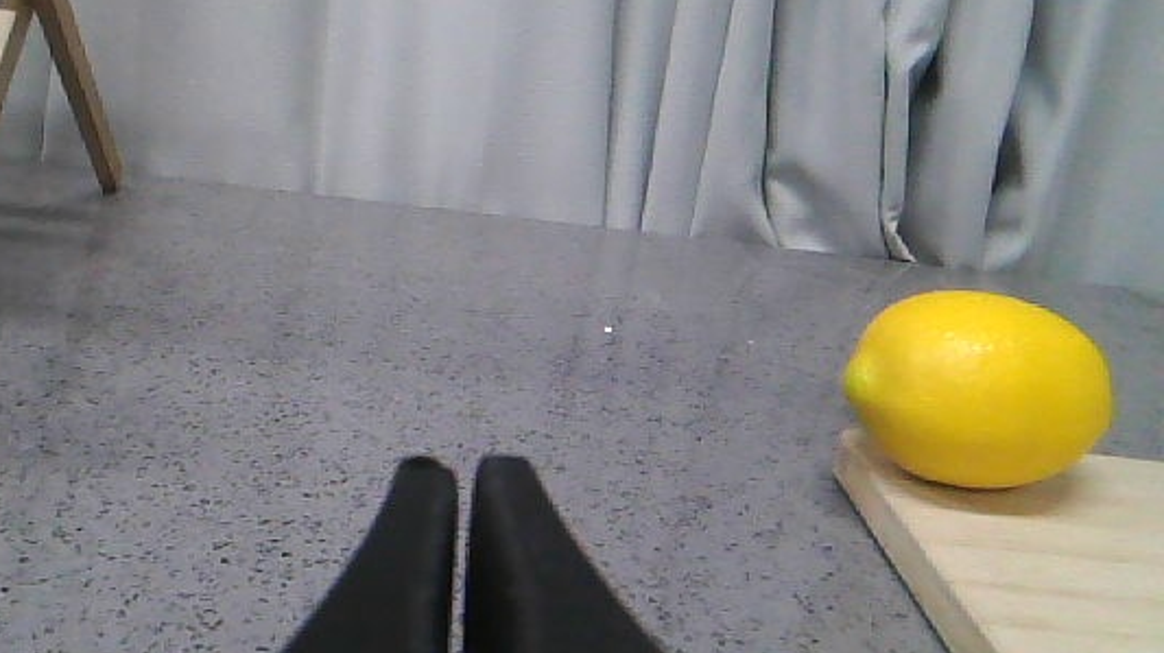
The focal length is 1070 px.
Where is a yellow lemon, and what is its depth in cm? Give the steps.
Pixel: (983, 385)
Edges: (979, 291), (979, 490)
Size in pixels = 490 - 291 = 199 px
Real size: about 6.5 cm
Distance = focal length * real size / size in pixels = 1070 * 6.5 / 199 = 34.9 cm
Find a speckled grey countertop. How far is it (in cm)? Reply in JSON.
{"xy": [315, 405], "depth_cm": 41.1}
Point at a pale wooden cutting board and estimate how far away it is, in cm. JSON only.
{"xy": [1055, 601], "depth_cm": 30.2}
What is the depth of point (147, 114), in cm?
70.7
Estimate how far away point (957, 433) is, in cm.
33.7
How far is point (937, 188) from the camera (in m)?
0.709
